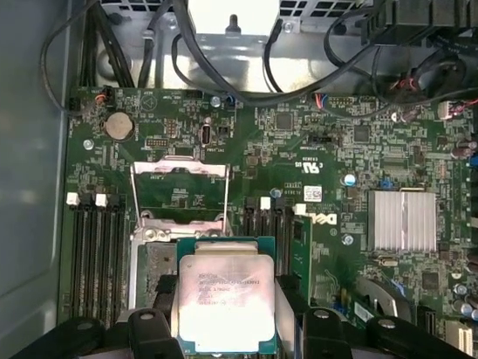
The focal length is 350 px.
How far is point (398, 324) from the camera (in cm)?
10.6
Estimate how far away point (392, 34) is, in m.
0.199
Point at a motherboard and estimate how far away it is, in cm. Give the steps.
Pixel: (311, 178)
Edge pixels: (67, 204), (469, 220)
Span in the image = sqrt((469 - 67)^2 + (220 - 204)^2) = 402 px
Physical span ≈ 29.1 cm
Distance from the camera = focal length * physical span / span in the image = 350 * 29.1 / 402 = 25.3 cm
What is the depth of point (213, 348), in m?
0.153
